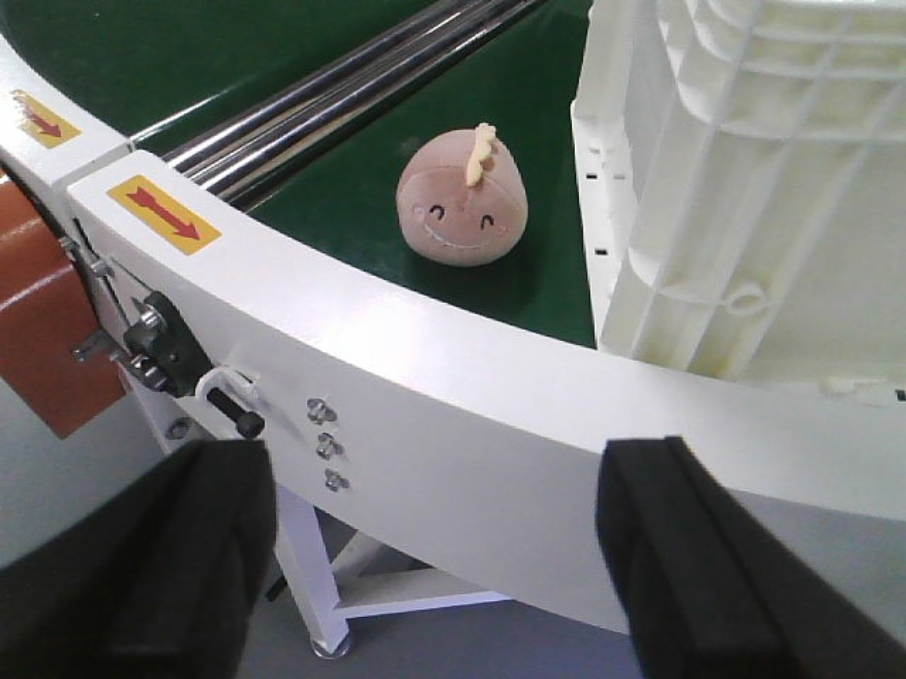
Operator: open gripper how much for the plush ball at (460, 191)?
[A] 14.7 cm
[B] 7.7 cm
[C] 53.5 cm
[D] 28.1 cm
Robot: B
